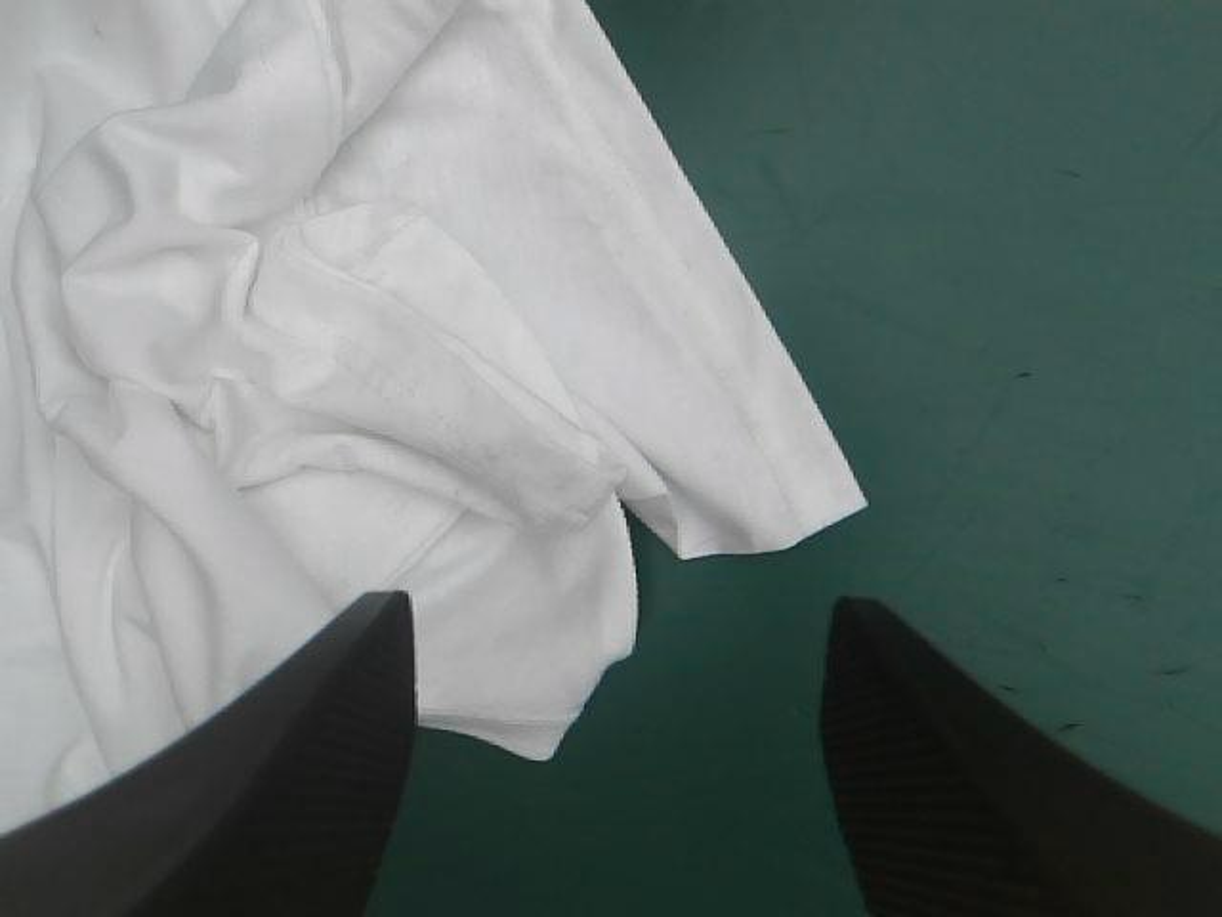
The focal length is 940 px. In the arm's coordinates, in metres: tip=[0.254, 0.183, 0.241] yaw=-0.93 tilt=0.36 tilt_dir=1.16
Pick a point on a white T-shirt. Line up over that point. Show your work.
White T-shirt: at (379, 300)
Spot straight below the gripper: (707, 502)
Offset right in the picture ≈ -0.091 m
Offset up in the picture ≈ 0.055 m
Picture right, in the arm's axes = (cos(yaw), sin(yaw)) = (cos(-0.93), sin(-0.93)) = (0.598, -0.802)
Picture up, in the arm's axes = (-sin(yaw), cos(yaw)) = (0.802, 0.598)
Move = offset right * picture right + offset up * picture up = -0.091 * (0.598, -0.802) + 0.055 * (0.802, 0.598) = (-0.010, 0.106) m
Target = tip + move = (0.254, 0.183) + (-0.010, 0.106) = (0.244, 0.289) m
Distance to move = sqrt((-0.010)^2 + 0.106^2) = 0.106 m
Lined up before the move (within 0.02 m)? 0.106 >= 0.02, so no
